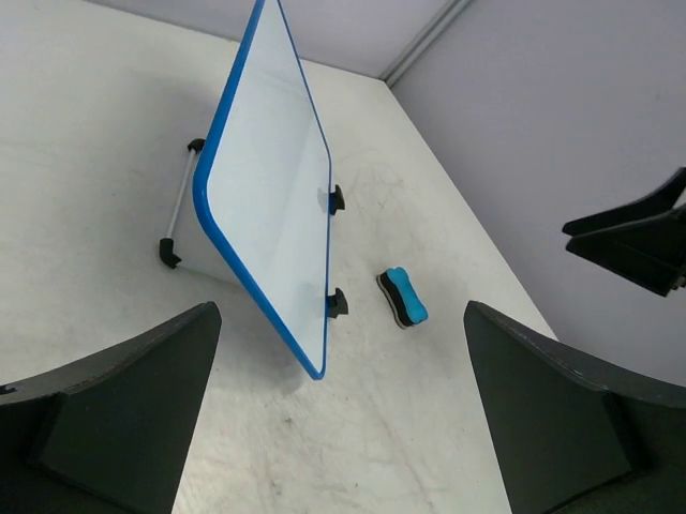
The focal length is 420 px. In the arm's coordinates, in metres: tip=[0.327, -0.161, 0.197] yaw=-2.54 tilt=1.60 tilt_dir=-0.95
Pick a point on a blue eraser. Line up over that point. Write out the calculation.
Blue eraser: pixel (393, 283)
Where the gripper would land: (162, 446)
Error right in the picture ≈ 0.202 m
Error up in the picture ≈ 0.218 m
Picture right, in the arm's axes = (cos(yaw), sin(yaw)) = (cos(-2.54), sin(-2.54)) = (-0.824, -0.566)
Picture up, in the arm's axes = (-sin(yaw), cos(yaw)) = (0.566, -0.824)
Move = error right × picture right + error up × picture up = 0.202 × (-0.824, -0.566) + 0.218 × (0.566, -0.824) = (-0.043, -0.294) m
New position = tip + move = (0.327, -0.161) + (-0.043, -0.294) = (0.284, -0.455) m
Length of the move = √((-0.043)² + (-0.294)²) = 0.297 m
Already lined up (within 0.02 m)? 0.297 ≥ 0.02, so no
